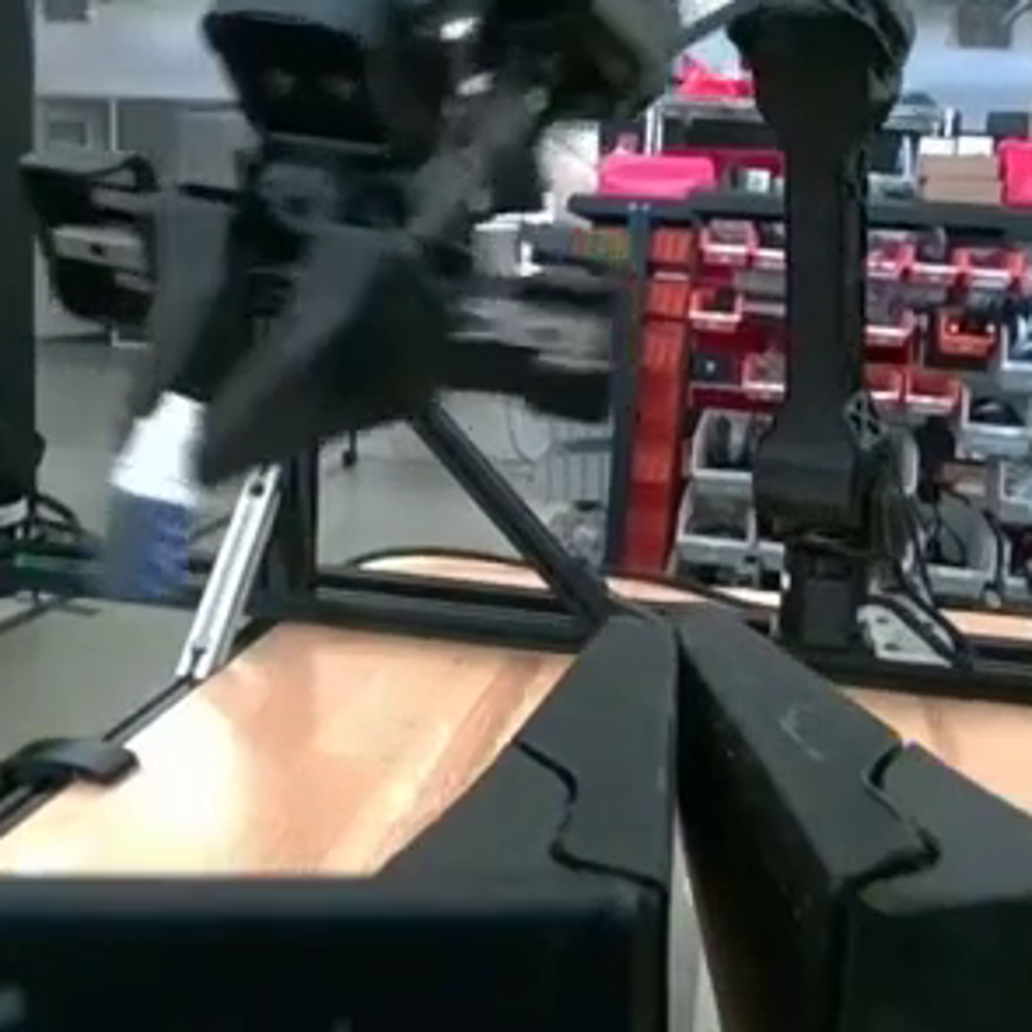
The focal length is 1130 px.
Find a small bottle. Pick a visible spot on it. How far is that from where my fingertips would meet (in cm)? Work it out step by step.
Where the fingertips would meet: at (667, 642), depth ≈ 10.9 cm
Small bottle: at (152, 477), depth ≈ 24.9 cm
Ahead = object depth - fingertip depth = 24.9 - 10.9 = 14.0 cm
Right of the fingertips ≈ -10.0 cm
Down from the fingertips ≈ -1.2 cm
Total distance = √(ahead² + right² + down²) = √(14.0² + (-10.0)² + (-1.2)²) = 17.2 cm
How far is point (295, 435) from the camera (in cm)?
27.7
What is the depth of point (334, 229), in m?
0.29
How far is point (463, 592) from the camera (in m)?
0.79
